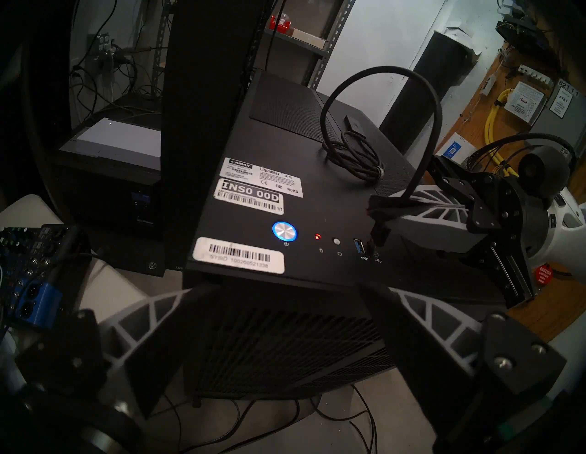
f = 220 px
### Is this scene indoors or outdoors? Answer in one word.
Indoors

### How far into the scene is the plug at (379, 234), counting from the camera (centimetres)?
15.6 cm.

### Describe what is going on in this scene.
A black computer case with label stickers and a glowing blue-ringed button sits in the middle of a cluttered equipment area. A second robotic gripper reaches in from the right near the front panel, by a looped black cable. The camera's own gripper fingers show at the bottom, with shelving, cables and other electronics around.

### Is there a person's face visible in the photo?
No, there isn't.

